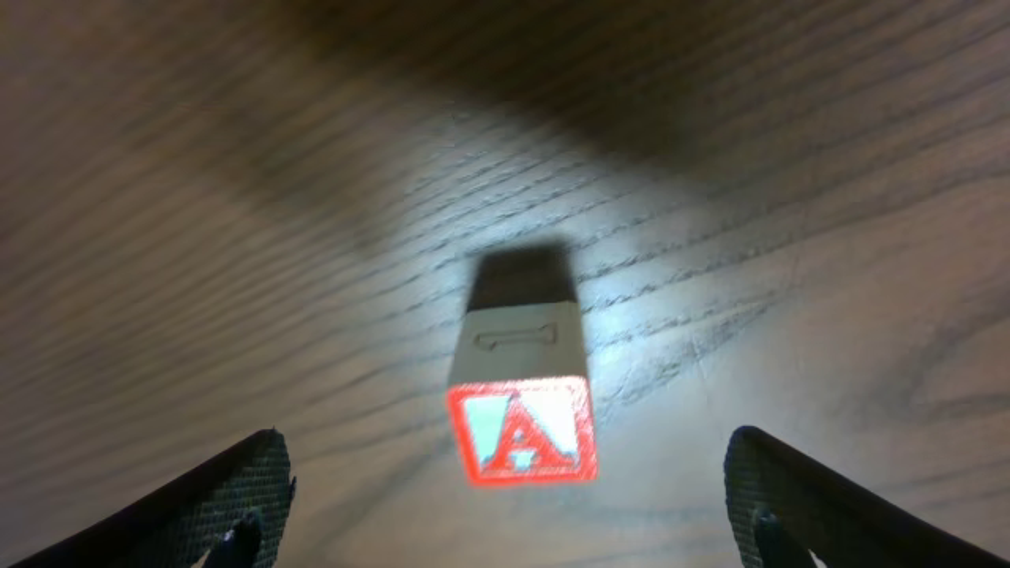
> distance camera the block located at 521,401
10.6 centimetres
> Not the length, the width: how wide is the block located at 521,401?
2.9 centimetres
